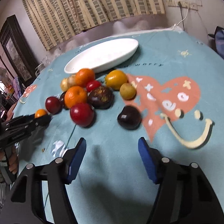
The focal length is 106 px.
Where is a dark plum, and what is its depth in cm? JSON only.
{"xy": [129, 117], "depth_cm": 13.1}
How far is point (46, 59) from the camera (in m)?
1.01
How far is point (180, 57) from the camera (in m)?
0.19
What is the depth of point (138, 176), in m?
0.10
